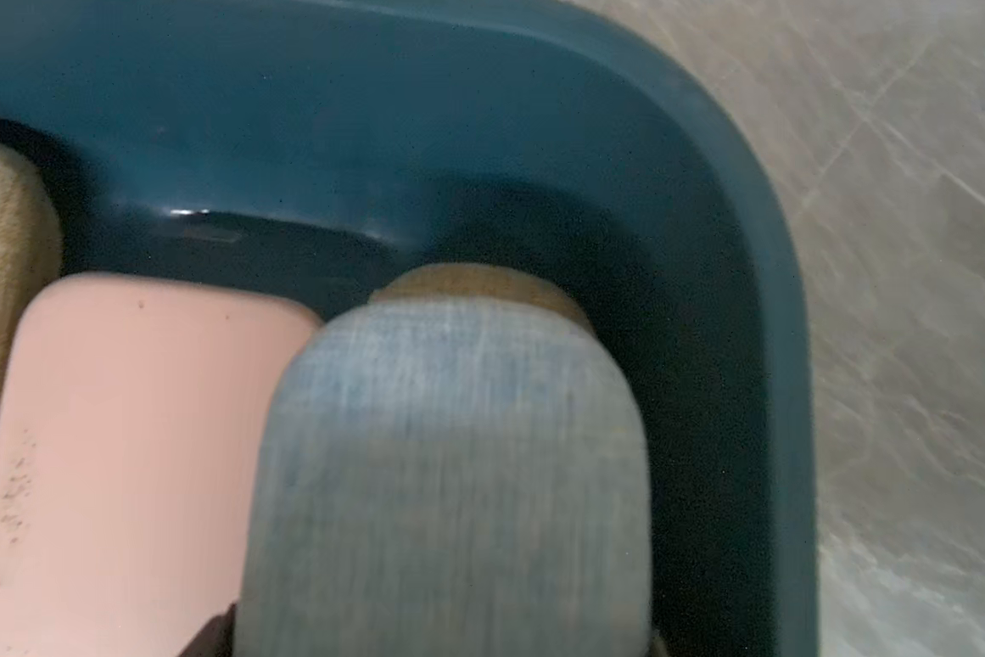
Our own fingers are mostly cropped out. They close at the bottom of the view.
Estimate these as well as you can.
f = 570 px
**Question:** Horizontal and vertical move so the jaws point at the dark teal storage box located at (299, 127)?
**Answer:** 0.027 metres left / 0.068 metres up

